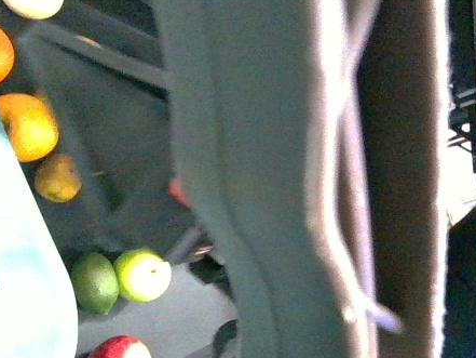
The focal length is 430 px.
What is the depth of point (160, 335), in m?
0.65
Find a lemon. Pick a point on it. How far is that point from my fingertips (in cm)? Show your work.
Where the fingertips would meet: at (308, 298), depth ~ 10.2 cm
Lemon: at (57, 181), depth ~ 53.0 cm
Forward = object depth - fingertip depth = 53.0 - 10.2 = 42.8 cm
Right of the fingertips ~ -27.3 cm
Down from the fingertips ~ -5.4 cm
Distance = sqrt(forward**2 + right**2 + down**2) = sqrt(42.8**2 + (-27.3)**2 + (-5.4)**2) = 51.1 cm
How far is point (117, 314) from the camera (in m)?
0.59
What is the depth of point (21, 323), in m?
0.21
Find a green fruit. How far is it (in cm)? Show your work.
Location: (93, 276)
Edge pixels: (86, 253), (103, 313)
Size in pixels = sqrt((103 - 86)**2 + (313 - 253)**2) = 62 px
True size ~ 7.9 cm
Distance = focal length * true size / size in pixels = 430 * 7.9 / 62 = 54.8 cm
